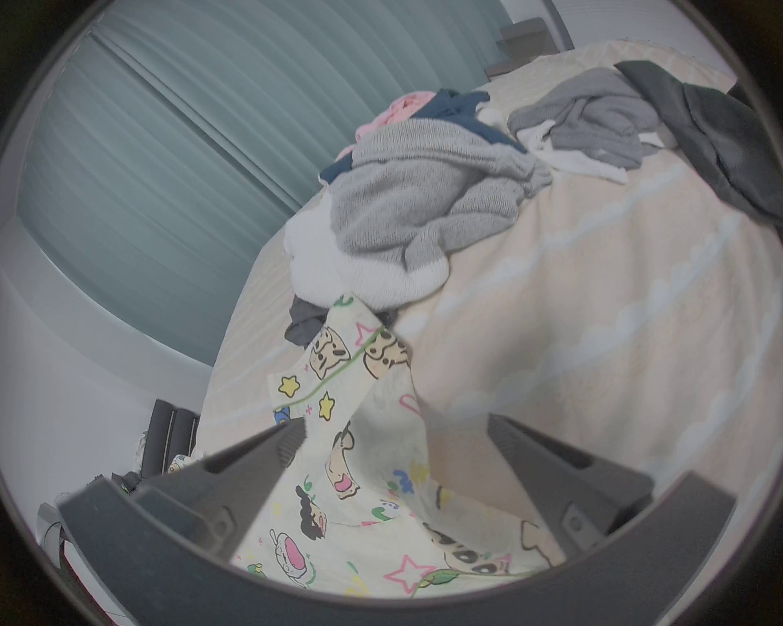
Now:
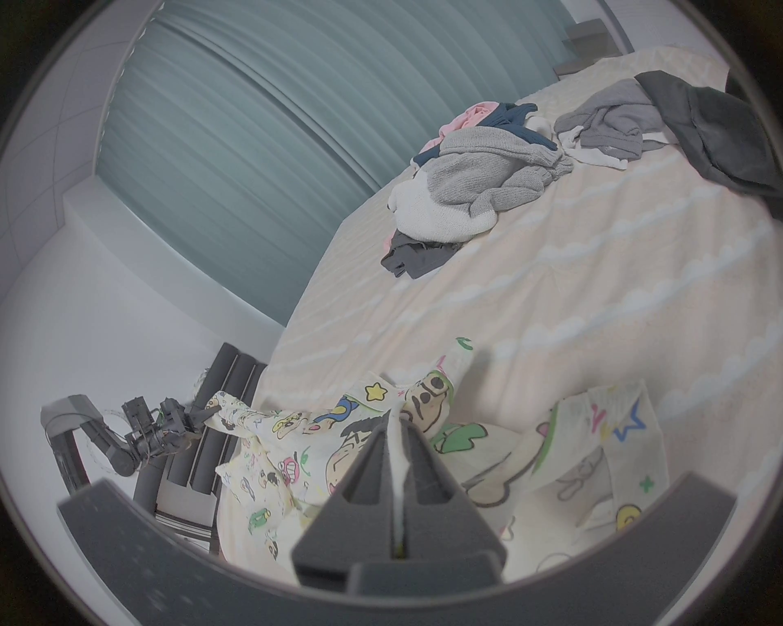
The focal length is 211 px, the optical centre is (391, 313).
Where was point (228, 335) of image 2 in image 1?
[160, 390]
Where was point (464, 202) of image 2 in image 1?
[394, 246]
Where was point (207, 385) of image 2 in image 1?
[149, 451]
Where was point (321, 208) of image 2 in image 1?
[238, 235]
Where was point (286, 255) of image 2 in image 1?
[206, 291]
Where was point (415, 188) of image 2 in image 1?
[316, 225]
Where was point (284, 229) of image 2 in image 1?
[200, 263]
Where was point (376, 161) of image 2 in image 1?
[294, 177]
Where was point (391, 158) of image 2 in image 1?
[310, 173]
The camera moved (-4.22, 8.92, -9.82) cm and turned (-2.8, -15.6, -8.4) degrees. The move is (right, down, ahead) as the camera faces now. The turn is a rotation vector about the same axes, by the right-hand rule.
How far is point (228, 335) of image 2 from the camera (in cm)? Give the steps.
Match in image 1: (160, 390)
Lens distortion: too large to triangulate
Depth ≈ 158.1 cm
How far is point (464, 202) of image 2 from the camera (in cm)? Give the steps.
Match in image 1: (394, 246)
Lens distortion: too large to triangulate
Depth ≈ 25.2 cm
